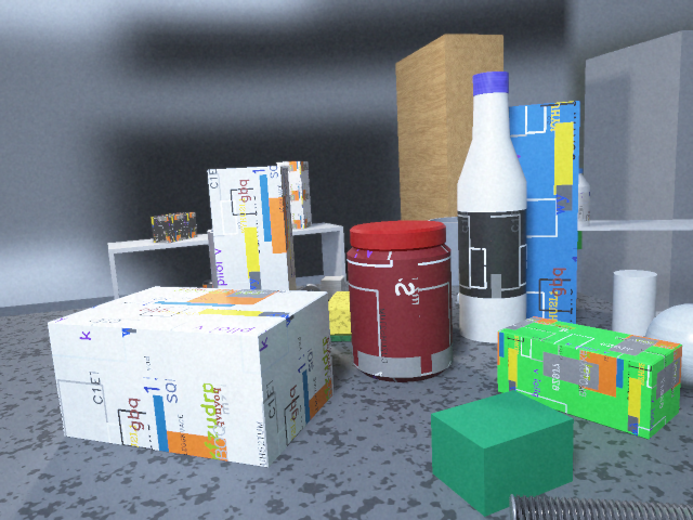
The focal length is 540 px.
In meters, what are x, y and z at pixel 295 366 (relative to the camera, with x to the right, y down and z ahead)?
(-0.031, 0.064, 0.324)

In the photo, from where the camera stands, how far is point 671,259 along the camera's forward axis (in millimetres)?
2530

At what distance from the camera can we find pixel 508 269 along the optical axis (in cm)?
46.6

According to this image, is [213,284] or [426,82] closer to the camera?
[213,284]

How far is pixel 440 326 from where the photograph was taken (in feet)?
1.30

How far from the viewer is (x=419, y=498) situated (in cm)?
26.0

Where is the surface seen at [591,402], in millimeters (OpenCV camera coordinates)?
(147, 85, 324)

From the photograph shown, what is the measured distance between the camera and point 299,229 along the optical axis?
172.6 cm

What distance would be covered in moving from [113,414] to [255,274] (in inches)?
5.94

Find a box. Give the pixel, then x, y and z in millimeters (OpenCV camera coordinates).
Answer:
(592, 373), at (146, 67, 321)

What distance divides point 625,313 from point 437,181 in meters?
1.64

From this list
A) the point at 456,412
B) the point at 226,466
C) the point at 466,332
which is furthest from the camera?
the point at 466,332

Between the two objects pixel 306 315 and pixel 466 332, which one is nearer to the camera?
pixel 306 315

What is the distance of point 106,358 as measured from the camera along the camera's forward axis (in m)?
0.32

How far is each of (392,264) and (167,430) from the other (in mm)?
179

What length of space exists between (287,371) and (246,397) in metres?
0.03

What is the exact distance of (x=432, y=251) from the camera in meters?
0.39

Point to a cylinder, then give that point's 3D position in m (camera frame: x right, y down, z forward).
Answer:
(633, 301), at (0.249, 0.036, 0.470)

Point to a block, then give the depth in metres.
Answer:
[332,285], 0.660 metres

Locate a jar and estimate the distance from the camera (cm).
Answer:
[401,299], 38.4 cm

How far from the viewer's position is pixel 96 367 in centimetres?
32.3
